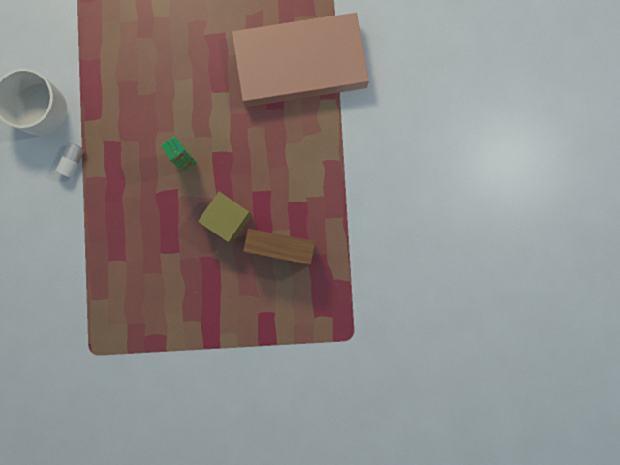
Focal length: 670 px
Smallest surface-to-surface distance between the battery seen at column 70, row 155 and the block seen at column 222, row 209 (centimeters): 21.5 cm
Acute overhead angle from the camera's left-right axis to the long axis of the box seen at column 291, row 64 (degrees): 9°
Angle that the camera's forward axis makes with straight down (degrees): 4°
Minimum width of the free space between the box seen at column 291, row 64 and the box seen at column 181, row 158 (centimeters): 11.2 cm
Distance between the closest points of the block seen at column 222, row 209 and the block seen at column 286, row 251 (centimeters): 1.5 cm
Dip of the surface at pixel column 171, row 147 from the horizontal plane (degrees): 0°
